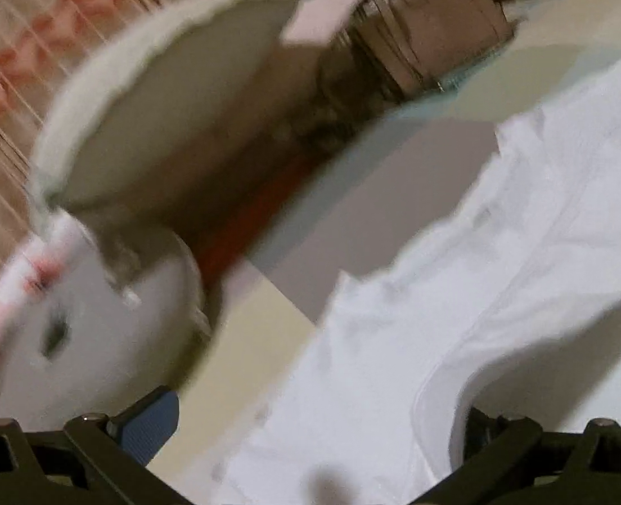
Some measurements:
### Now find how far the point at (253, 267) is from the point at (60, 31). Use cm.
About 220 cm.

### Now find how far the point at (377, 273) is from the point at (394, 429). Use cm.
About 12 cm.

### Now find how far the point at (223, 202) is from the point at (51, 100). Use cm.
About 188 cm.

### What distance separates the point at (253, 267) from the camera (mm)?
About 412 mm.

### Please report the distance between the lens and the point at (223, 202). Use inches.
About 23 in.

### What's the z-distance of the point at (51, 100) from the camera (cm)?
About 179 cm.

